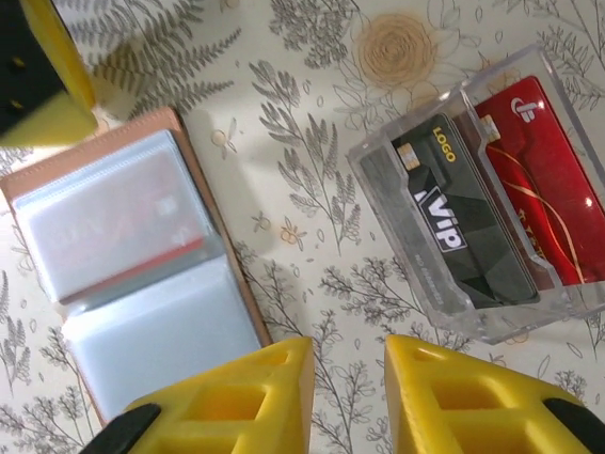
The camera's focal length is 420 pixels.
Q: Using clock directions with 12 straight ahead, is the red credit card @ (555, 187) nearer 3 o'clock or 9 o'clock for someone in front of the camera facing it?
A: 9 o'clock
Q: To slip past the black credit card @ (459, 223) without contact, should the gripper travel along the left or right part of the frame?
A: Left
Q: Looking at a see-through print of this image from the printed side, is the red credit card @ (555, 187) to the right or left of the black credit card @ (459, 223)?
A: Right
